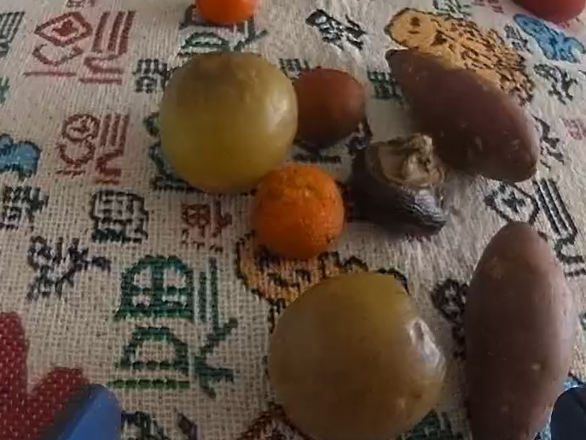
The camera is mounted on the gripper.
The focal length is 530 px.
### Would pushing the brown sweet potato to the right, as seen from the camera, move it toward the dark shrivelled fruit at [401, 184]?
no

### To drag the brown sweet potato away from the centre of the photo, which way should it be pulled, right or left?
right

